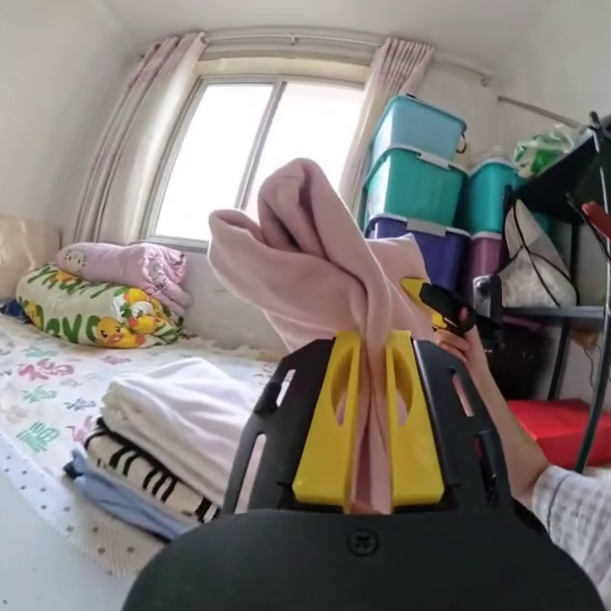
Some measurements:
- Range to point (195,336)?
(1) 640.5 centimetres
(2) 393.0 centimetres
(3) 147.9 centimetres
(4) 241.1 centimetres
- 4
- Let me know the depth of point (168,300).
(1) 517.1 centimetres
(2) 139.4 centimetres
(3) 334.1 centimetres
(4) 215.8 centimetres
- 4
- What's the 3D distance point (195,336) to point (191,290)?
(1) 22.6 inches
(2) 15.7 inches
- 2
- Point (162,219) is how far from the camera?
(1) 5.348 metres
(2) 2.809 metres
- 2
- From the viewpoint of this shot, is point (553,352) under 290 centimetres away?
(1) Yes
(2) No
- 1
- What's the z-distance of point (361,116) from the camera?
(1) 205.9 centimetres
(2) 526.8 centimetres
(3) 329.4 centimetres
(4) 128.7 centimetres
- 1
